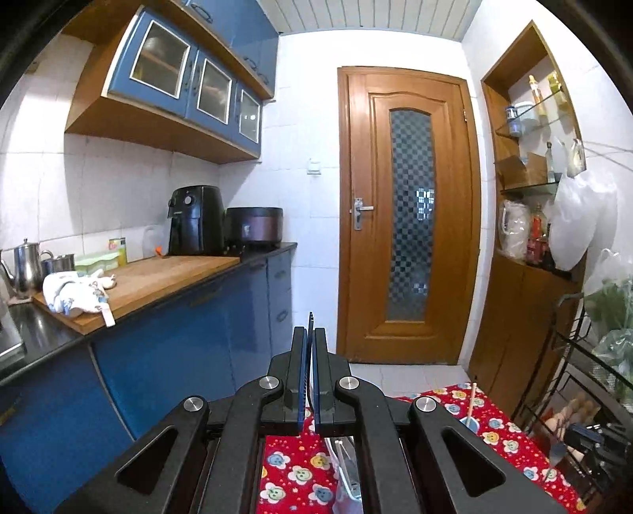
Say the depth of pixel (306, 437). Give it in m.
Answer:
About 0.386 metres.
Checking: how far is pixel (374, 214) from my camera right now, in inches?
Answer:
About 52.5 inches.
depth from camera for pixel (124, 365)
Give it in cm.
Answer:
About 34.7 centimetres.
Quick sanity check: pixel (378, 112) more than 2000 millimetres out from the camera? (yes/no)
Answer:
No.
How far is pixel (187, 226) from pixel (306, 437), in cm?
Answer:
About 82.4 centimetres.
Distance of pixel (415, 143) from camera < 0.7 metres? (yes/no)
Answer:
No.
